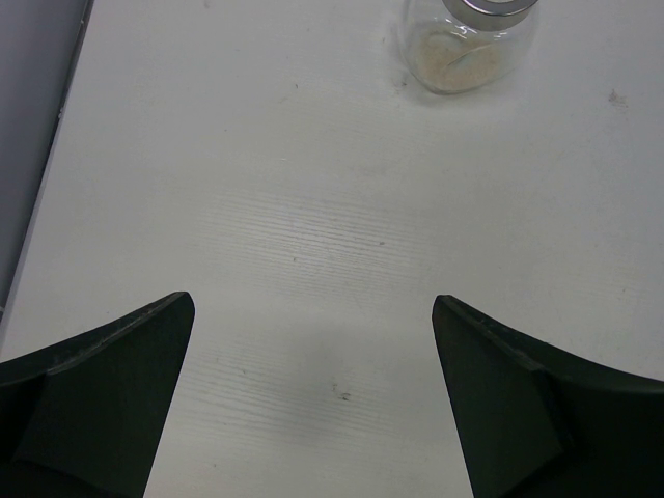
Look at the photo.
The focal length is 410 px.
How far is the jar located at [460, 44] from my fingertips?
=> Roughly 0.238 meters.
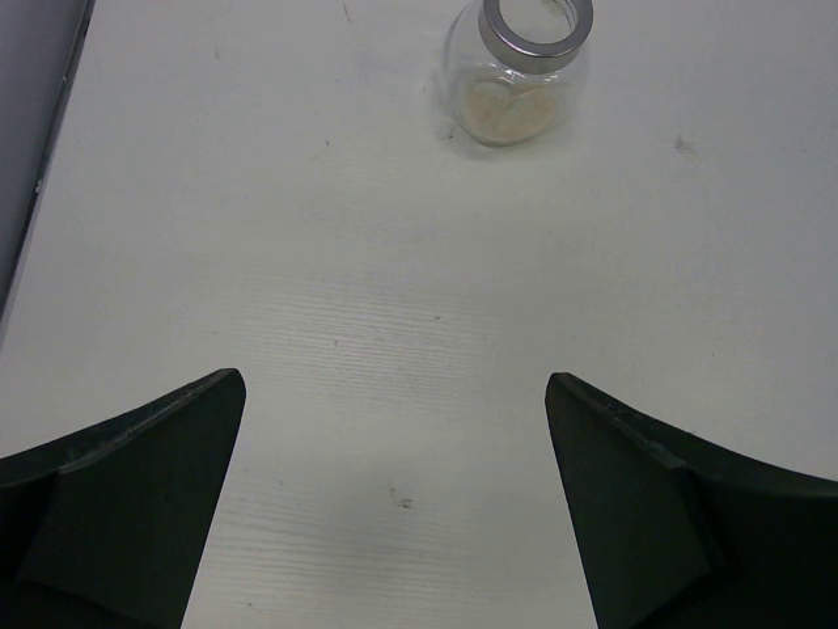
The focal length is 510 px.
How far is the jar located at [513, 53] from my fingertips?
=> Roughly 0.245 meters.
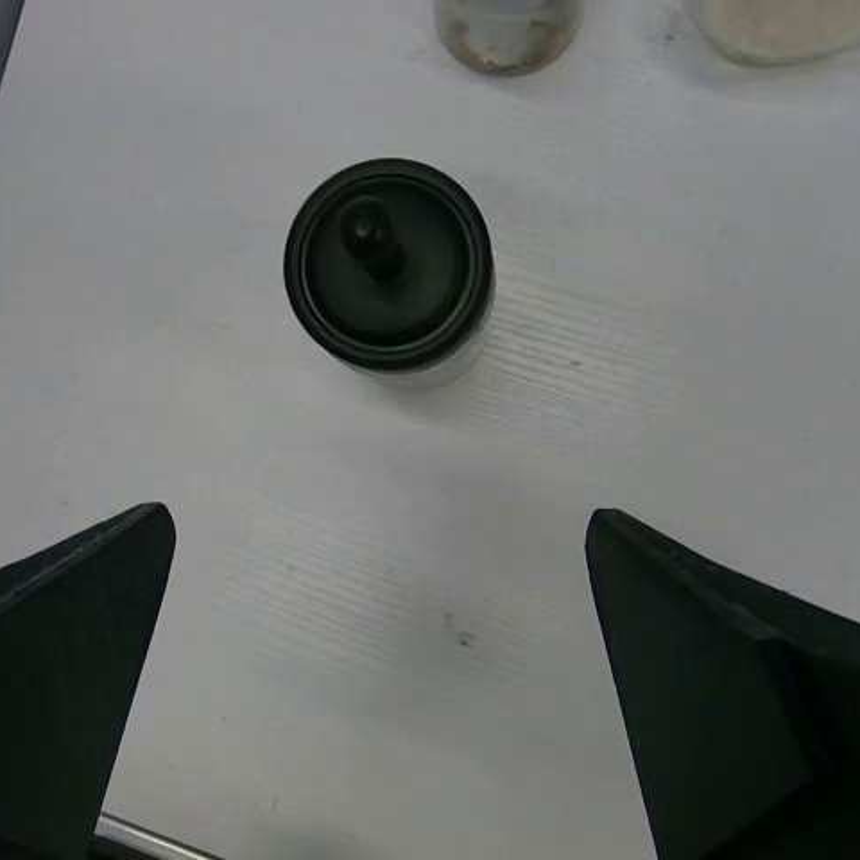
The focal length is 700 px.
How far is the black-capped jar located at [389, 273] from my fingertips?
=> Roughly 0.076 meters.
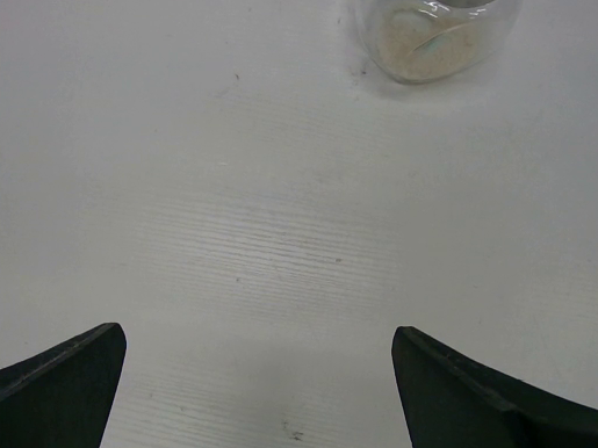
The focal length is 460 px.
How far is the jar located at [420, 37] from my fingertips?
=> Roughly 0.234 meters.
